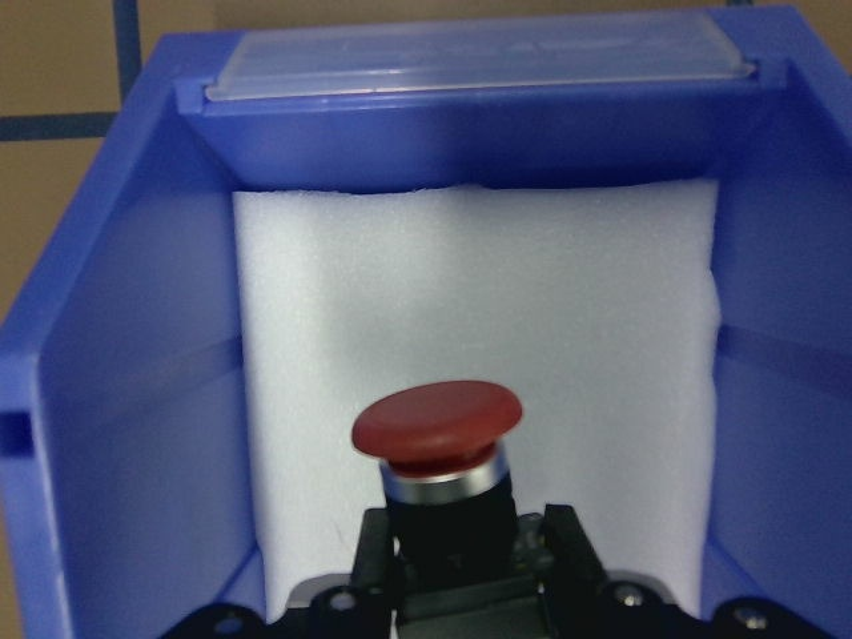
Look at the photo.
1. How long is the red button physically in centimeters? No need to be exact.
Roughly 4cm
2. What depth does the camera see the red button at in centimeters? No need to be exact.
Roughly 14cm
